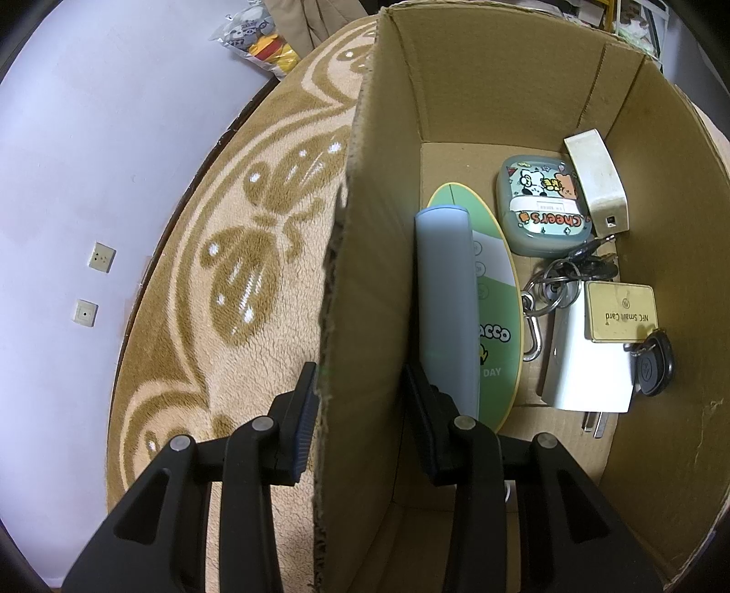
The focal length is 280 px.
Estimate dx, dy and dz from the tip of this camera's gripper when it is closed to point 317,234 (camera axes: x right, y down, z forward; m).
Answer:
(-0.029, -0.079, 0.058)

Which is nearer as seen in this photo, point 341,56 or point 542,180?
point 542,180

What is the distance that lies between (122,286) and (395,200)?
1066 mm

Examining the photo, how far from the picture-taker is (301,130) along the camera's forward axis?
23.2 cm

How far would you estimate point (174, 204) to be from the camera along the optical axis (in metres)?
0.822

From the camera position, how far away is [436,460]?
0.066 meters

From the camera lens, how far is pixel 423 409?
86 mm

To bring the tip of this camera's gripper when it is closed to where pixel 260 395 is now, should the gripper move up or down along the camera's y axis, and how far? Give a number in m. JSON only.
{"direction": "down", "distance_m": 0.029}

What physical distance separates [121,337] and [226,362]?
993mm

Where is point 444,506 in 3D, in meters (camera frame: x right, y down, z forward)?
(0.047, 0.117, 0.122)

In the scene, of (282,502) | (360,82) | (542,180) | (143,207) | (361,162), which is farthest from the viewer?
(143,207)

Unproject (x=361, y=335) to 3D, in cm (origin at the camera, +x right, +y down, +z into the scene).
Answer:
(0.0, 0.9, 6.8)

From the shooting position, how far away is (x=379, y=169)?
2.92 inches

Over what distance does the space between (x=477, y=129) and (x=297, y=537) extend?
29.9 centimetres

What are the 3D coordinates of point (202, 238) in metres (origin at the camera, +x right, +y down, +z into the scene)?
(-0.152, -0.058, 0.237)

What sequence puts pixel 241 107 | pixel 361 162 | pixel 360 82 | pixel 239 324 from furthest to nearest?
pixel 241 107
pixel 360 82
pixel 239 324
pixel 361 162

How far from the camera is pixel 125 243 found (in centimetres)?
69.7

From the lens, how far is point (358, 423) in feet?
0.232

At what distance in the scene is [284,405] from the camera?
0.288ft

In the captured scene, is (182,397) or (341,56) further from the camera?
(341,56)

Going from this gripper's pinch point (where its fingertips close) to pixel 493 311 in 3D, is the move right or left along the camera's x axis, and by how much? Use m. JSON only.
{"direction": "right", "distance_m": 0.068}

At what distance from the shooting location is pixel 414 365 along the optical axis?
11.2 centimetres

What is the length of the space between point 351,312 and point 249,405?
0.491ft

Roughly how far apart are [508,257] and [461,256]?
0.119 ft

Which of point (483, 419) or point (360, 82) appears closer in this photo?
point (483, 419)

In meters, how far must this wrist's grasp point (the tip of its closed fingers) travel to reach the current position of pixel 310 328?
0.054

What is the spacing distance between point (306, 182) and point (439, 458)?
0.676 ft
